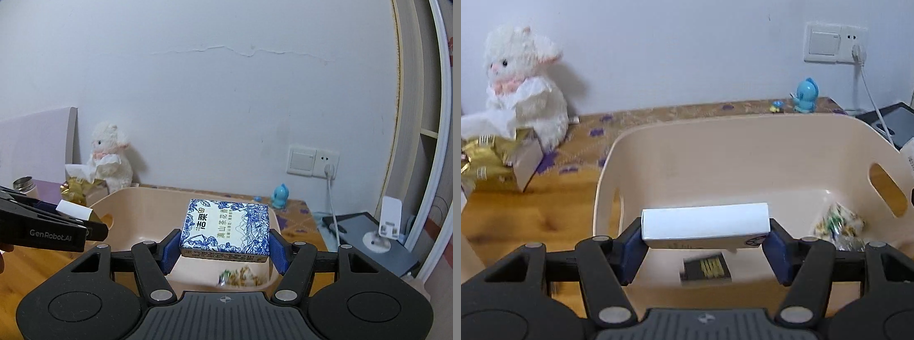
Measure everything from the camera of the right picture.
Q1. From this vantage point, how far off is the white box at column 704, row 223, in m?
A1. 0.130m

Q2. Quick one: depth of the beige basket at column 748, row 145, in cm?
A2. 35.9cm

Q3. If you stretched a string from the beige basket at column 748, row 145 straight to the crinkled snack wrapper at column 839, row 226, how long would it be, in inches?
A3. 5.7in

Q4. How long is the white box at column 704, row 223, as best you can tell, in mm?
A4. 56mm

